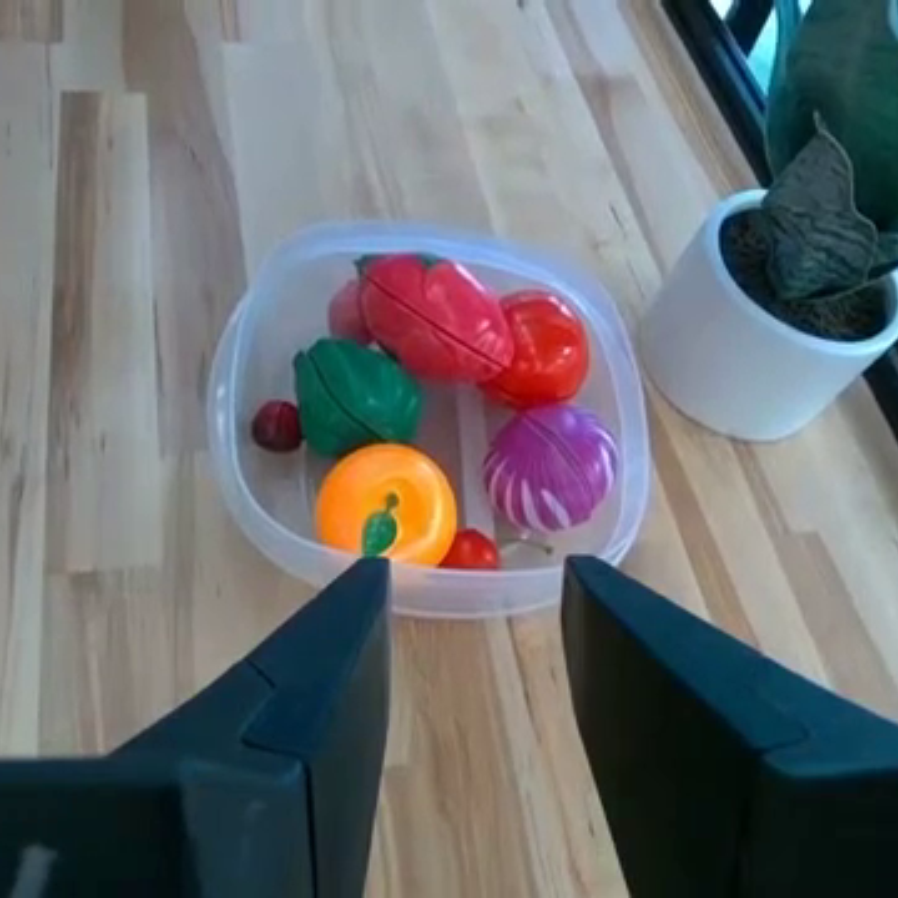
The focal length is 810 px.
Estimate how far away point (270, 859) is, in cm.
4.9
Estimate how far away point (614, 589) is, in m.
0.093
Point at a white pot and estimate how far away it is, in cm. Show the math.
Location: (742, 372)
Edges: (672, 269), (849, 380)
Span in the image = sqrt((849 - 672)^2 + (380 - 269)^2) = 209 px
True span ≈ 9.3 cm
Depth = focal length * true span / span in the image = 810 * 9.3 / 209 = 36.0 cm
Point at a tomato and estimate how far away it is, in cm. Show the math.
Location: (542, 375)
Edges: (527, 408), (555, 294)
Span in the image = sqrt((555 - 527)^2 + (408 - 294)^2) = 117 px
True span ≈ 5.3 cm
Depth = focal length * true span / span in the image = 810 * 5.3 / 117 = 36.7 cm
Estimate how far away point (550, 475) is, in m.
0.315
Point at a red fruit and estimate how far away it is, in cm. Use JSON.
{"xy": [278, 427], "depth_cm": 33.5}
